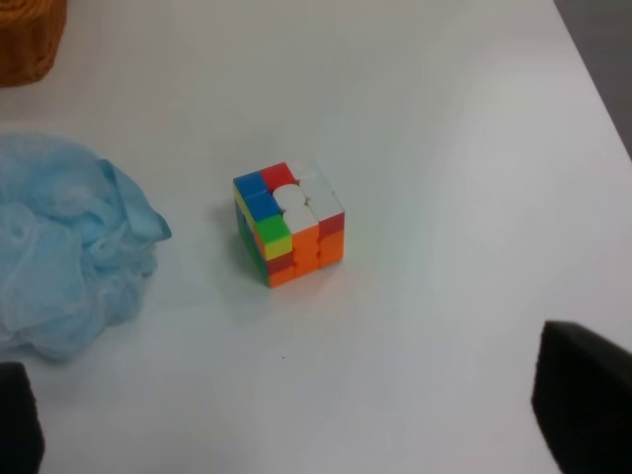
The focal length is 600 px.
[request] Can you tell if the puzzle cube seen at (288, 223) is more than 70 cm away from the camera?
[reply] no
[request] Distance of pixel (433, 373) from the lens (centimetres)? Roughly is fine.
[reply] 30 cm
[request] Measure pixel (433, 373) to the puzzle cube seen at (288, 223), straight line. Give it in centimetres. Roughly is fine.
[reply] 11 cm
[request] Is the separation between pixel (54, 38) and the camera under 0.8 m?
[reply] yes
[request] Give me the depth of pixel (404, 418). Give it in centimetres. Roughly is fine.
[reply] 29 cm
